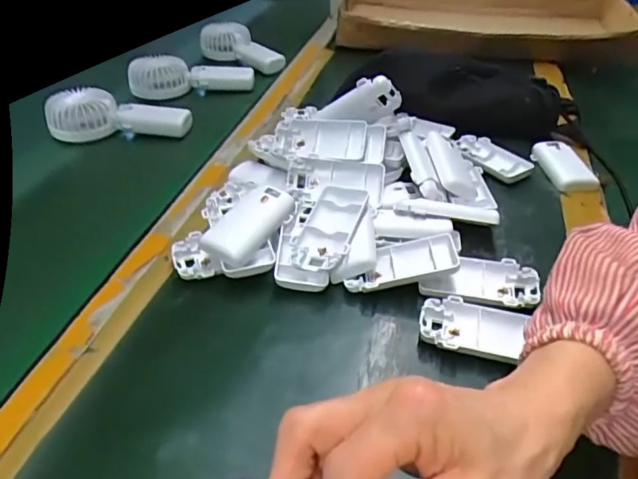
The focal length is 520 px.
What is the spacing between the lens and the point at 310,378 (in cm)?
36.3

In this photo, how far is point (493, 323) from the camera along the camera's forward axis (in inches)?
15.78

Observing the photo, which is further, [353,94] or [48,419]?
[353,94]

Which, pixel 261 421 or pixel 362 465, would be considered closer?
pixel 362 465

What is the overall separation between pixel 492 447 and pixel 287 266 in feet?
0.85

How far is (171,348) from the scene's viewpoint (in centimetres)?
38.0

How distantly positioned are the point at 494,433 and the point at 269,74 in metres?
0.85

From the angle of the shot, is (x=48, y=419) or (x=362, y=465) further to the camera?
(x=48, y=419)

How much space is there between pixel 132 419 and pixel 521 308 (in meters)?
0.29

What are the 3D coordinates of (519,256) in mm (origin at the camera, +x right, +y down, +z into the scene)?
(181, 16, 469)

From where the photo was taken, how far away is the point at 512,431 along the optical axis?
20.4 cm

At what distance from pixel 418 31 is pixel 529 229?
0.57m

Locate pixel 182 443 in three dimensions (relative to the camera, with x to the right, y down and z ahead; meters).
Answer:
(-0.086, 0.128, 0.324)

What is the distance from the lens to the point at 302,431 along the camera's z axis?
0.681ft

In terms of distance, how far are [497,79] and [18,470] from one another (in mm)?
657

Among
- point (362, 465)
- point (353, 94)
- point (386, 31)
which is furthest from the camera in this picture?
point (386, 31)

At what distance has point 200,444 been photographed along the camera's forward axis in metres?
0.32

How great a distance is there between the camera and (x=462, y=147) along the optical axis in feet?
2.07

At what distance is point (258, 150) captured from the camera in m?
0.58

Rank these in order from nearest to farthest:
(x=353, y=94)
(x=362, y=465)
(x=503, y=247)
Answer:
(x=362, y=465) → (x=503, y=247) → (x=353, y=94)

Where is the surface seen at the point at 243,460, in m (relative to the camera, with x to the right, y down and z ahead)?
(-0.046, 0.134, 0.314)

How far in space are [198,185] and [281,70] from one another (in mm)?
433

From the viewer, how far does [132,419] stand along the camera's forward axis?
33.3 cm
